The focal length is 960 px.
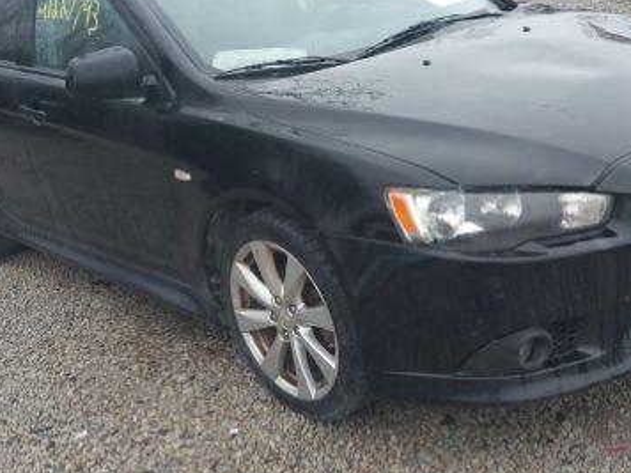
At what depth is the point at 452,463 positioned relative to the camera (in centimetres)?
306

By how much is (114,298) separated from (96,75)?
1.58m

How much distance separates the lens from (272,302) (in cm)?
329

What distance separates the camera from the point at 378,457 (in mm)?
3142

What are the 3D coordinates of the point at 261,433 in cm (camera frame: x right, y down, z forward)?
(-19, 68, 338)

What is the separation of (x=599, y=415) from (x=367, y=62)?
1.46m

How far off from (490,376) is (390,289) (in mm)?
381

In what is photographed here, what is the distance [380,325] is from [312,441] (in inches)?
24.1

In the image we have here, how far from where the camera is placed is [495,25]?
12.8 feet

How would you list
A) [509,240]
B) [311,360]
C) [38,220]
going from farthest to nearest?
[38,220] > [311,360] > [509,240]

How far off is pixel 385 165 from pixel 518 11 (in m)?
1.77

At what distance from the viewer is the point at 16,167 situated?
15.4 feet

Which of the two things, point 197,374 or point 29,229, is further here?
point 29,229

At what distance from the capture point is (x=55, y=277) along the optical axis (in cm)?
515

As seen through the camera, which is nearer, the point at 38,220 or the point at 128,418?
the point at 128,418

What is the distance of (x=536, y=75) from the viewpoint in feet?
10.6

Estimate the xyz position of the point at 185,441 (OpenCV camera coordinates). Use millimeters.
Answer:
(-458, 721, 3409)

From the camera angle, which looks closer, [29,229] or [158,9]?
[158,9]

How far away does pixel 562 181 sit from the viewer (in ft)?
8.87

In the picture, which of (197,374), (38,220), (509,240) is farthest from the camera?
(38,220)

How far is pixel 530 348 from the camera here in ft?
9.11

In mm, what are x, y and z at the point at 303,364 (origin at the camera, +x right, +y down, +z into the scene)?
(-39, 428, 3254)

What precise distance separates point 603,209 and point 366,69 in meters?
1.09
